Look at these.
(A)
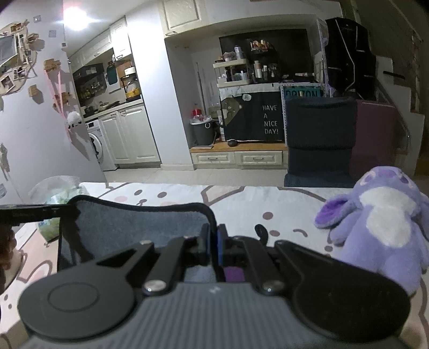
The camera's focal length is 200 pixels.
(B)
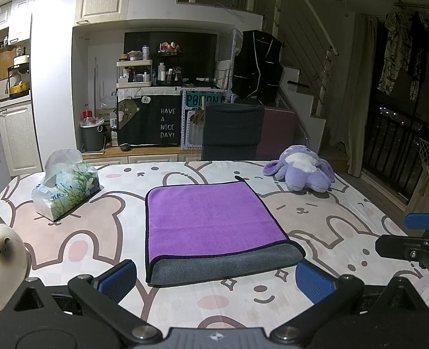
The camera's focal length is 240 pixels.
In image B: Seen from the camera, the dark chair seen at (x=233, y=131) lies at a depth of 4.8 ft.
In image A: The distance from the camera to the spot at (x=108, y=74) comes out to 8.2 ft.
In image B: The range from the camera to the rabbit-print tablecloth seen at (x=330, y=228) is 1.8 ft.
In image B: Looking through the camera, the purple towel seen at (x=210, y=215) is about 1.8 ft away.
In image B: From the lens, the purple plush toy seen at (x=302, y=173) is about 2.2 ft away.
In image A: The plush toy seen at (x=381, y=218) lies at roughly 0.7 ft from the camera.
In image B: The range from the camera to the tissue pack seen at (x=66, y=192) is 1.6 ft.
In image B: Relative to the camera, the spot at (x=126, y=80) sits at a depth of 6.6 ft.
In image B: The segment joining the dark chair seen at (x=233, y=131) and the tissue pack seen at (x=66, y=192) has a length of 3.7 ft.
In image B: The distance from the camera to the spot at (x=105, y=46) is 6.9 ft.
